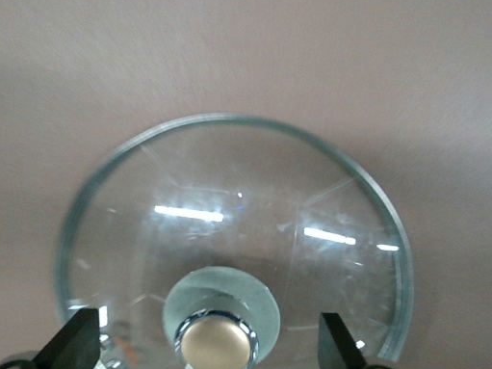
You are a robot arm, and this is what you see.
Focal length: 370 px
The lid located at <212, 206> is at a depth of 10 inches.
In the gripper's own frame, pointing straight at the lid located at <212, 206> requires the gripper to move up.
